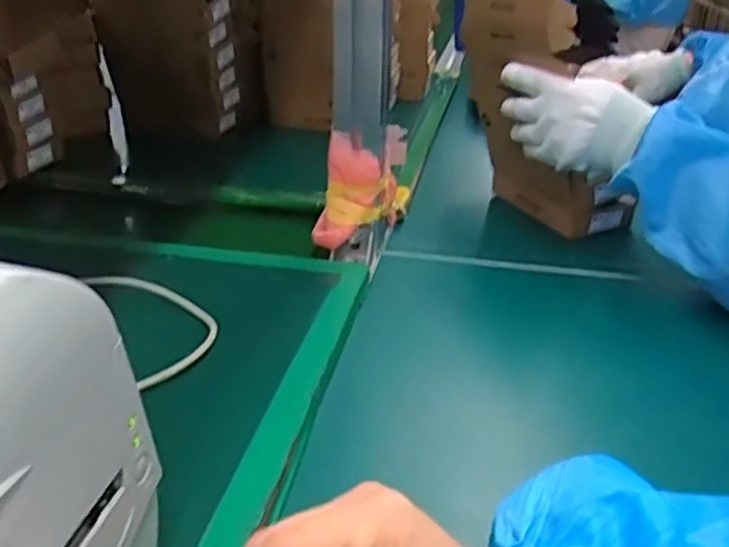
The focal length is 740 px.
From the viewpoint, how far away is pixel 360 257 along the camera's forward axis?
0.64 m

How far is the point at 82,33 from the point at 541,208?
0.53 meters

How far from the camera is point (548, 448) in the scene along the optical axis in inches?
28.63

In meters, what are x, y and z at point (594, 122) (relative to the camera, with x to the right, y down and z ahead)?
(0.182, -0.120, 0.581)

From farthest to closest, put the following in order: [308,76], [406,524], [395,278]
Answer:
[308,76] → [395,278] → [406,524]

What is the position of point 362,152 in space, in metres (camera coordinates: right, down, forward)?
(-0.002, -0.101, 0.610)

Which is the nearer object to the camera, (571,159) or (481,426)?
(571,159)

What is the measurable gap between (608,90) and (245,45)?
43.4cm

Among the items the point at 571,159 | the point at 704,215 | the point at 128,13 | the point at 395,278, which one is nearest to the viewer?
the point at 704,215

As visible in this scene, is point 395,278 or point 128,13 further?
point 128,13

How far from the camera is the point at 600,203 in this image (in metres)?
0.69

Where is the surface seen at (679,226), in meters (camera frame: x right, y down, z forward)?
(0.234, -0.035, 0.545)

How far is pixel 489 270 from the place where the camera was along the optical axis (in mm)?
655

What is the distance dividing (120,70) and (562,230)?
519 mm

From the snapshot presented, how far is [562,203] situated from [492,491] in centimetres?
30.0

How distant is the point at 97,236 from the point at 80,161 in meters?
0.21

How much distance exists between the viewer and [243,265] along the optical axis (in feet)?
2.00

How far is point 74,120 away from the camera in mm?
808

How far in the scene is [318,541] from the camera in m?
0.23

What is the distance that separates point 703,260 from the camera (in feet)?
1.79

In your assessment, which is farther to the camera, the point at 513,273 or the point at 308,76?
the point at 308,76

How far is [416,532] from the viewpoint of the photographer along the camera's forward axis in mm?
248

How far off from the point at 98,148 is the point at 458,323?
0.47 meters
